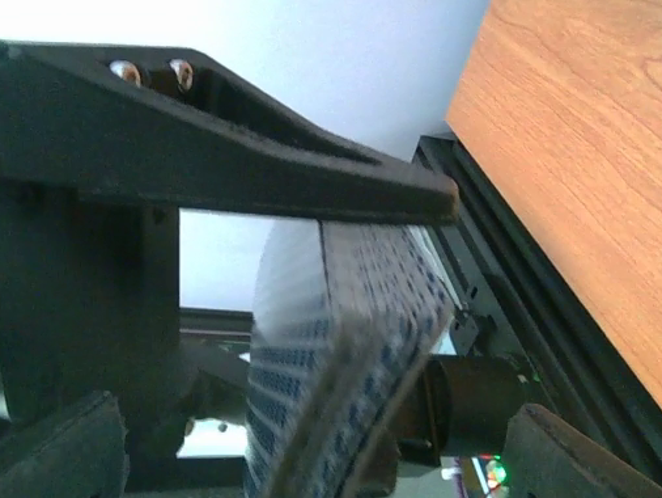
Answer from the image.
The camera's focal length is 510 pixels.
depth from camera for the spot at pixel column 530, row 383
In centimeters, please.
31.6
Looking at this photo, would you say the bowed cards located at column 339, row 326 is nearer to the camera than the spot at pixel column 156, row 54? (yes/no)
Yes
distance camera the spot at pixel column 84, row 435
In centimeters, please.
7.7
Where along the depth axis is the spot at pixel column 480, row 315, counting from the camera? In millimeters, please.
388
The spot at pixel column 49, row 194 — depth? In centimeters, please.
9.2
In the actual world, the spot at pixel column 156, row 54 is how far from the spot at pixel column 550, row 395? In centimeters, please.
28.9
